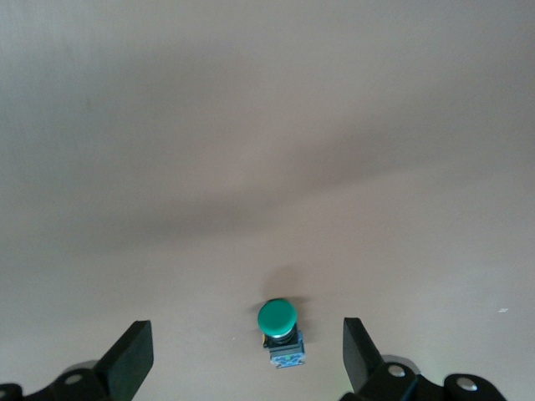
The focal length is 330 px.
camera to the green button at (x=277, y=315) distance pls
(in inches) Close to 12.3 inches.
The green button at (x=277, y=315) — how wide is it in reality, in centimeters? I'd say 3.7 centimeters.
